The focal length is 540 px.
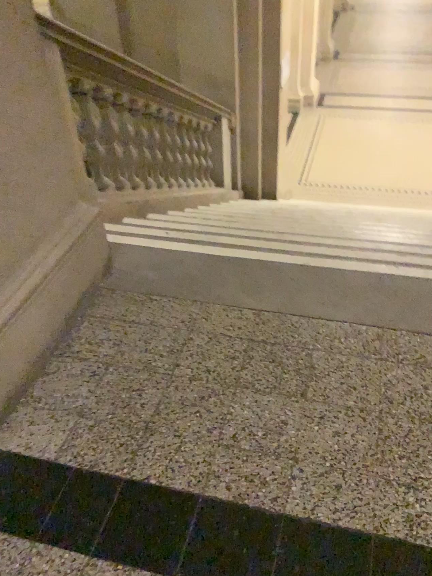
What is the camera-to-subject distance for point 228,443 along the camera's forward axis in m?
1.42

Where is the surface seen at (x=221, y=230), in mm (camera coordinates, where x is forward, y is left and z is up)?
(2606, -24, 277)

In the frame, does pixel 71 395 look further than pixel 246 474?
Yes

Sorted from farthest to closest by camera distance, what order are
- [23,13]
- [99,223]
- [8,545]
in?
[99,223]
[23,13]
[8,545]

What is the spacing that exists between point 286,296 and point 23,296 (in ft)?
2.86

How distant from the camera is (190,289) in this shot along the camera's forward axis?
193 centimetres

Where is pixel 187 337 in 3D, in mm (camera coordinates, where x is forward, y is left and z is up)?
(1758, 92, -161)

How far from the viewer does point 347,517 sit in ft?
4.10

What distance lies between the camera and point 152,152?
3633mm

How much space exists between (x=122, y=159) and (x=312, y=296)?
1.81 metres

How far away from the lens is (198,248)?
2198 millimetres

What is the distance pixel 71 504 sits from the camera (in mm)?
1309

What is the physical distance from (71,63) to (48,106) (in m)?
1.02

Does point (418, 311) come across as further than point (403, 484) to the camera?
Yes

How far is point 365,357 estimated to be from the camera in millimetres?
1647

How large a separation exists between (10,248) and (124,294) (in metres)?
0.53

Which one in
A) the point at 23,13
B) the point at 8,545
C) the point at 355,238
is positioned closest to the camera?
the point at 8,545

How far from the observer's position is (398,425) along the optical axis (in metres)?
1.43

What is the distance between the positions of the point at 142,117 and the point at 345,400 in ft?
8.34

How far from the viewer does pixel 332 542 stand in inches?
47.0

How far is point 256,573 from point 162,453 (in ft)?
1.25

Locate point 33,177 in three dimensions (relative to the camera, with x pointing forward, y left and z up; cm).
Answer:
(156, 53, 32)

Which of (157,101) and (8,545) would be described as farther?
(157,101)
